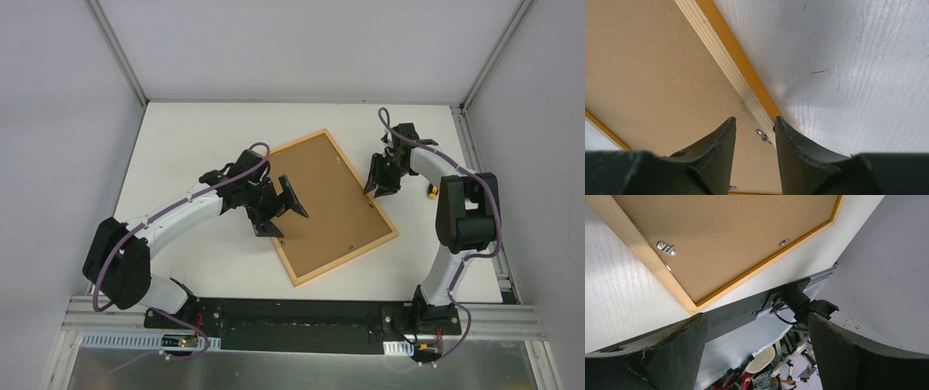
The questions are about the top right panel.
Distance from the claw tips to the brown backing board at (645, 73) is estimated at 13 cm.
